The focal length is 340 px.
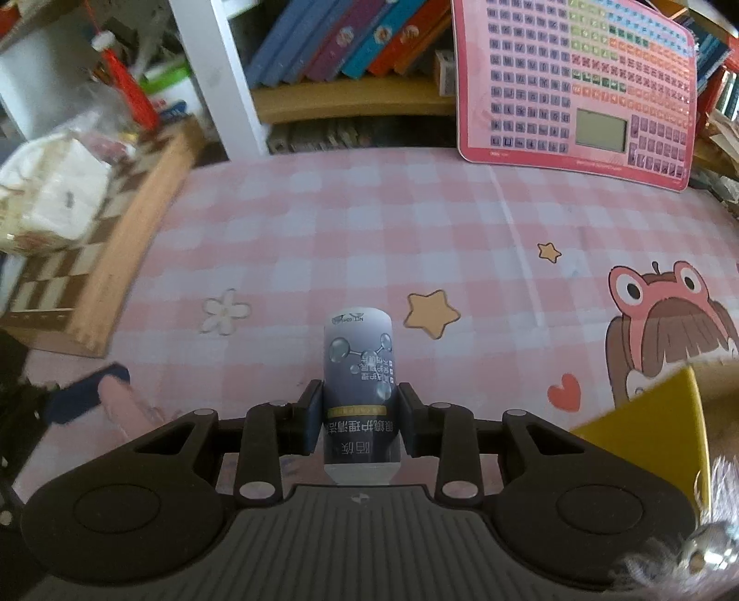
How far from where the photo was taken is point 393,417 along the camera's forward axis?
121 millimetres

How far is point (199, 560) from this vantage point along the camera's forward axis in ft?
0.123

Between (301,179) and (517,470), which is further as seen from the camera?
(301,179)

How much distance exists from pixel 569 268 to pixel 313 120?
1.010ft

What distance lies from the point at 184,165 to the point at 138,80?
149 millimetres

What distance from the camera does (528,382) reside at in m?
0.184

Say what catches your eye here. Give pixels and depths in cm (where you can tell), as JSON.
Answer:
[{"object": "yellow container", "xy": [656, 416]}, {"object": "small grey bottle", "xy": [359, 370], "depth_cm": 12.5}]

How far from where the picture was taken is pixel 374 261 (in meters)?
0.240

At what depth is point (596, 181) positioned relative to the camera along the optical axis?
271 mm

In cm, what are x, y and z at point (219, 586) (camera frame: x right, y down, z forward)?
(-1.9, 3.8, 3.3)

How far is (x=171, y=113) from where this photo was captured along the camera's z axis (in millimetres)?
326

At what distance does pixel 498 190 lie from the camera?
269 millimetres

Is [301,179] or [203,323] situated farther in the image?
[301,179]

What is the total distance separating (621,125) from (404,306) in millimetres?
306

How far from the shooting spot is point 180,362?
21.3 centimetres

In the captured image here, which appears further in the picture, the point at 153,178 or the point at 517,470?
the point at 153,178

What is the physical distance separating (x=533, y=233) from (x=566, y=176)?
10.3 centimetres

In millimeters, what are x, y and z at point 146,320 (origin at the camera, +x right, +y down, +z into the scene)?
(-165, 9, 234)
